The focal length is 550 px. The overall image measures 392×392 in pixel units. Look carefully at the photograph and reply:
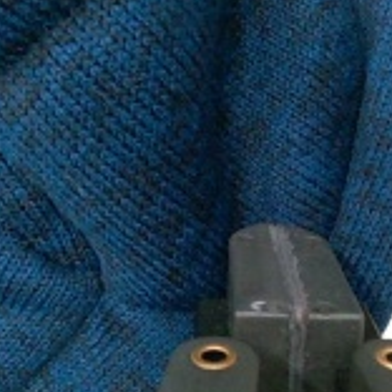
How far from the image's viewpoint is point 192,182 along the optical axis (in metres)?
0.115

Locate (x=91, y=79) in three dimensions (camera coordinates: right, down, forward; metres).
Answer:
(-0.019, -0.021, 0.102)

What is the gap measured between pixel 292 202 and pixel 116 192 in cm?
3.5

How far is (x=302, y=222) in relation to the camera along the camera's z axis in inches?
4.30

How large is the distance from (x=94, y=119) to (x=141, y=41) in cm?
1.7

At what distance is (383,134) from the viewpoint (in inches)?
3.95

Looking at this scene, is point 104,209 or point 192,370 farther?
point 104,209

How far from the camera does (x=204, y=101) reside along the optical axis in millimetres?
115

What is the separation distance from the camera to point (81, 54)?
0.101 m

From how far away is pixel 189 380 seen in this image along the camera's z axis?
64 mm

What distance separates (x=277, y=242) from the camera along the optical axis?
0.095 metres

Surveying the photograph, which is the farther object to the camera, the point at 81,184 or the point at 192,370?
the point at 81,184

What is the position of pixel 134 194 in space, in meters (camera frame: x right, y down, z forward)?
(-0.012, 0.000, 0.110)

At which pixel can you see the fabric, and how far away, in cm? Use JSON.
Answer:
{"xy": [101, 154], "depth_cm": 10.7}

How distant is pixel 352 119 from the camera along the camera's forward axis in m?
0.113

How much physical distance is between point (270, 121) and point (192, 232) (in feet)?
0.094
